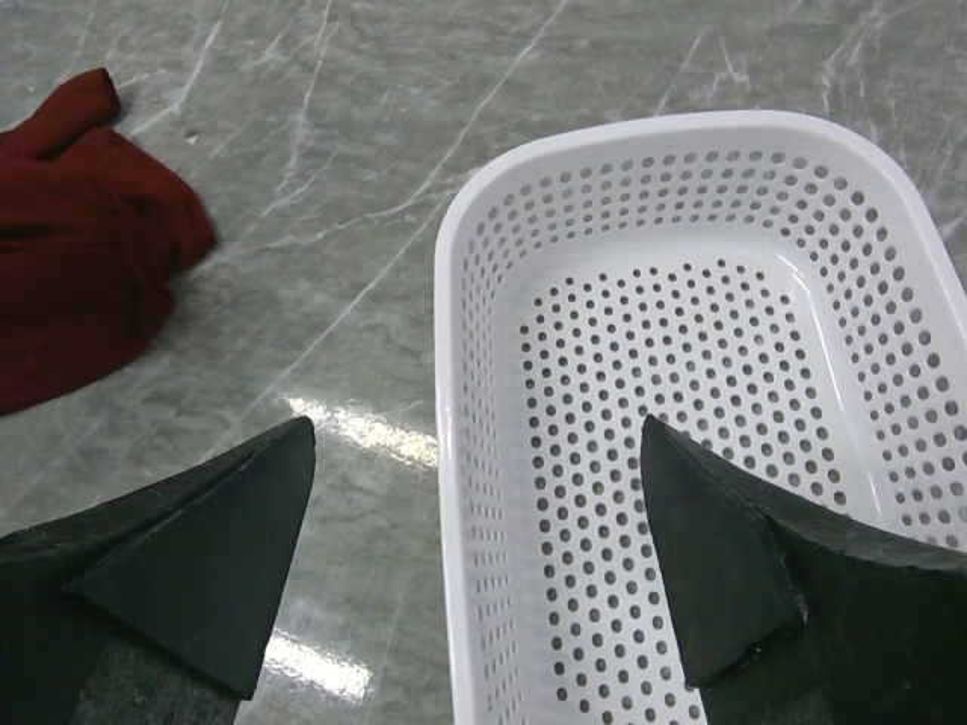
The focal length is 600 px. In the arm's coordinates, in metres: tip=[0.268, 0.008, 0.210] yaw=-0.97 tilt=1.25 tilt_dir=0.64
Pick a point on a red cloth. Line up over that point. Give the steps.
Red cloth: at (101, 222)
Spot straight below the gripper: (531, 523)
Offset right in the picture: about -0.284 m
Offset up in the picture: about 0.192 m
Picture right, in the arm's axes = (cos(yaw), sin(yaw)) = (cos(-0.97), sin(-0.97)) = (0.565, -0.825)
Picture up, in the arm's axes = (-sin(yaw), cos(yaw)) = (0.825, 0.565)
Move = offset right * picture right + offset up * picture up = -0.284 * (0.565, -0.825) + 0.192 * (0.825, 0.565) = (-0.002, 0.343) m
Goal = tip + move = (0.268, 0.008) + (-0.002, 0.343) = (0.266, 0.351) m
Length of the move = sqrt((-0.002)^2 + 0.343^2) = 0.343 m
Already lined up (within 0.02 m)? 0.343 >= 0.02, so no
